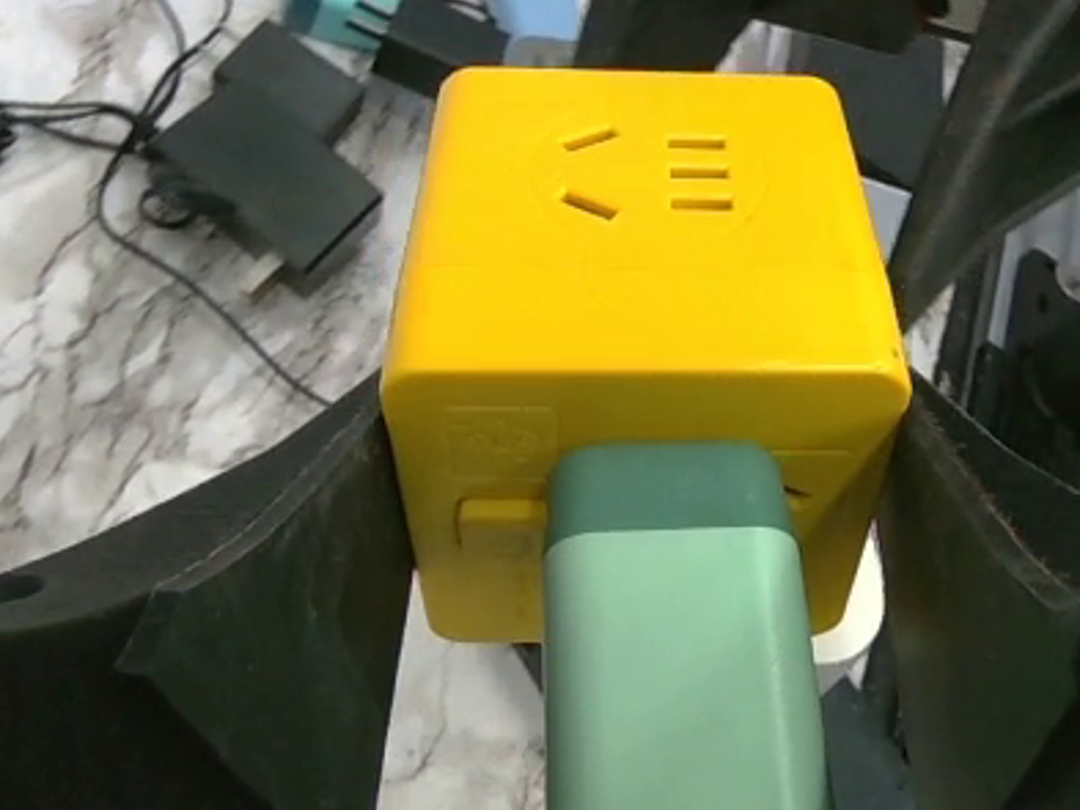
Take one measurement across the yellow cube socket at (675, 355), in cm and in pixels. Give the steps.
Actual span ≈ 5.6 cm
Endpoints: (388, 355), (902, 355)
Span in pixels = 902 - 388 = 514 px
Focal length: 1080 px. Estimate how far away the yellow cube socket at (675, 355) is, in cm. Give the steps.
Distance = focal length × actual span / span in pixels = 1080 × 5.6 / 514 = 11.8 cm
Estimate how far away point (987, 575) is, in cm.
8.9
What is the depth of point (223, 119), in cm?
38.8
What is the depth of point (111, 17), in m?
0.432
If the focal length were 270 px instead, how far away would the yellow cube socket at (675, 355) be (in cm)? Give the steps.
Distance = focal length × actual span / span in pixels = 270 × 5.6 / 514 = 2.9 cm
